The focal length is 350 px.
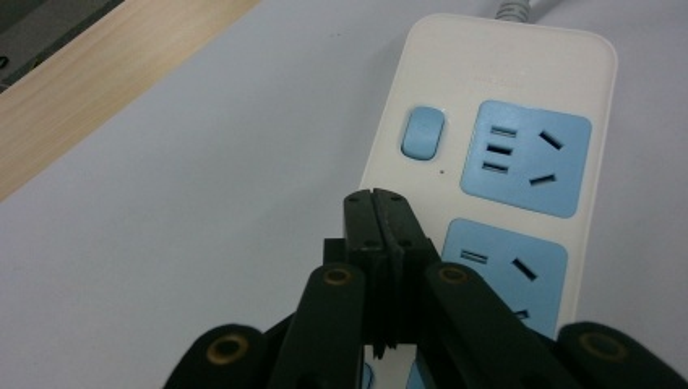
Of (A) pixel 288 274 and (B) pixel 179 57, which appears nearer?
(A) pixel 288 274

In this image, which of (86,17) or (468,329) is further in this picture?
(86,17)

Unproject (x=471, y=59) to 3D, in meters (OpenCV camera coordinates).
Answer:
(0.045, -0.048, 0.125)

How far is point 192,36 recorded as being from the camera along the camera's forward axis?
22.2 cm

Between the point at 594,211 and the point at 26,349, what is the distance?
0.813ft

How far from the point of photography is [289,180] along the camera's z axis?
15.8cm

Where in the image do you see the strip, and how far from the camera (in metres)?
(494, 106), 0.118 metres

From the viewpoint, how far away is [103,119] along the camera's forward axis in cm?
21.5

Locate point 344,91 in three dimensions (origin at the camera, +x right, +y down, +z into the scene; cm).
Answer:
(0.0, -4.9, 16.7)

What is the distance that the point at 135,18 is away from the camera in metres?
0.238

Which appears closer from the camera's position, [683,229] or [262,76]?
[683,229]

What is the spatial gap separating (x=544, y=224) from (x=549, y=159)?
0.021 metres

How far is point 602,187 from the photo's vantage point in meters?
0.137

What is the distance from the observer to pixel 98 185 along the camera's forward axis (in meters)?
0.176

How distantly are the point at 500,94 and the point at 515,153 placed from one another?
0.071ft

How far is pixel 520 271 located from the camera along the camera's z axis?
4.07 inches

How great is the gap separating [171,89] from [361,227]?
0.153m

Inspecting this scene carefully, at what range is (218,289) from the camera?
15.0cm
